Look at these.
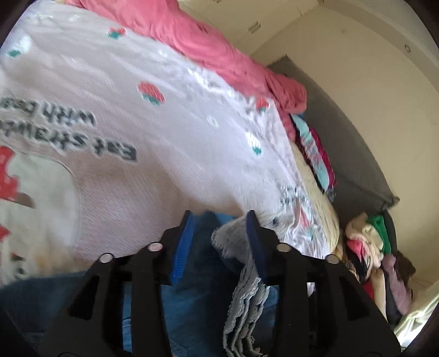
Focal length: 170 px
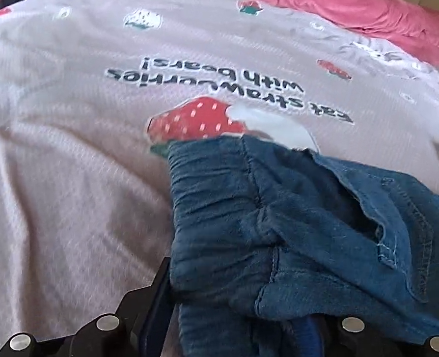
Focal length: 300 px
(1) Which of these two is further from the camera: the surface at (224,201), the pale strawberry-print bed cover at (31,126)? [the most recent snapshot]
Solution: The pale strawberry-print bed cover at (31,126) is the farther one.
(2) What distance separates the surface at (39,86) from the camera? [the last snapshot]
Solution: It's about 9.7 in away.
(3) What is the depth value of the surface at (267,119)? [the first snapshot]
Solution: The depth is 23.7 in.
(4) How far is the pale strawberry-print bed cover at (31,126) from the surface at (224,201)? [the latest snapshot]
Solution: Close to 7.2 in.
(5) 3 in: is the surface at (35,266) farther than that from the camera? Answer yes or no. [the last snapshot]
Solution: Yes
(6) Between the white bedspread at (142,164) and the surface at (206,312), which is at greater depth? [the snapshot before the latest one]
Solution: The white bedspread at (142,164) is more distant.
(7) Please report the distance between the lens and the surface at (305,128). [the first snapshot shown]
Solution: The surface at (305,128) sits about 45.5 in away.
